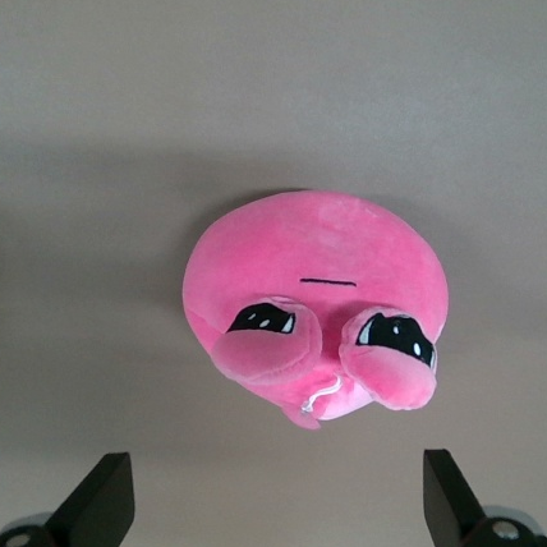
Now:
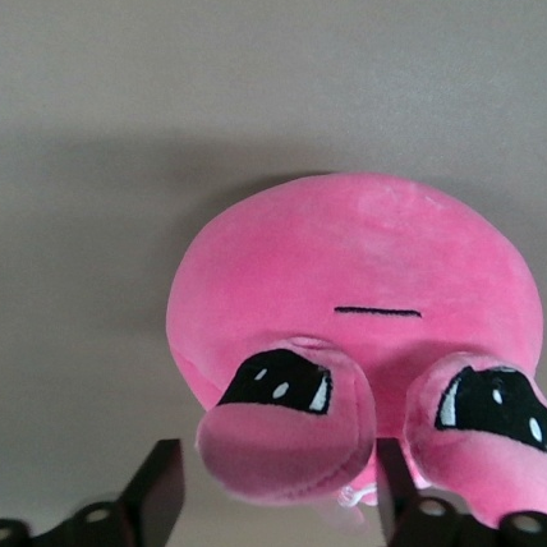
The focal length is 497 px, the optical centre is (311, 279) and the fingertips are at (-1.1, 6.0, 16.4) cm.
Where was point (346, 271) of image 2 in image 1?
[309, 256]
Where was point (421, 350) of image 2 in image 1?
[354, 306]
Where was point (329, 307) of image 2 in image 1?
[296, 278]
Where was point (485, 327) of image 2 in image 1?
[398, 295]
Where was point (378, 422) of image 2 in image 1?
[324, 344]
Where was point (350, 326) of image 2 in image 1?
[310, 291]
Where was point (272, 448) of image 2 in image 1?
[259, 350]
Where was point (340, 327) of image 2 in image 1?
[303, 291]
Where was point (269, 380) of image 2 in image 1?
[257, 319]
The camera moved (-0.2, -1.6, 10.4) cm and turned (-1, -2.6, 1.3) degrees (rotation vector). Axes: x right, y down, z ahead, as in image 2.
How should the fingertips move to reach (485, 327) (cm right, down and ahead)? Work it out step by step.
Same point in image 1: (398, 295)
Lens distortion: small
Without the rotation = (398, 295) rotated by (1, 2.6, -1.3) degrees = (422, 284)
Parallax in x = 422 - 485 = -63 px
Pixels from centre = 422 - 311 = 111 px
Depth = (focal length · move right - pixels from centre · move ahead) / parallax = (497 · (-0.2) - 111 · 10.4) / (-63) = (-99.4 - 1154.4) / (-63) = -1253.8 / (-63) = 19.9 cm
Right of the camera = (x - centre x) · depth / focal length = (485 - 311) · 19.9 / 497 = 7.0 cm
Down from the camera = (y - centre y) · depth / focal length = (327 - 279) · 19.9 / 497 = 1.9 cm
Offset = (right, down, depth) - fingertips = (7.0, 1.9, 19.9) - (-1.1, 6.0, 16.4) = (8.1, -4.1, 3.5) cm
Between the fingers? no
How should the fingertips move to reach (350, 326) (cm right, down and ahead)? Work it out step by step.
Same point in image 1: (310, 291)
Lens distortion: small
Without the rotation = (310, 291) rotated by (1, 2.6, -1.3) degrees = (333, 282)
Parallax in y = 282 - 326 = -44 px
Pixels from centre = 282 - 279 = 3 px
Depth = (focal length · move down - pixels from centre · move ahead) / parallax = (497 · (-1.6) - 3 · 10.4) / (-44) = (-795.2 - 31.2) / (-44) = -826.4 / (-44) = 18.8 cm
Right of the camera = (x - centre x) · depth / focal length = (350 - 311) · 18.8 / 497 = 1.5 cm
Down from the camera = (y - centre y) · depth / focal length = (326 - 279) · 18.8 / 497 = 1.8 cm
Offset = (right, down, depth) - fingertips = (1.5, 1.8, 18.8) - (-1.1, 6.0, 16.4) = (2.6, -4.2, 2.4) cm
Between the fingers? no
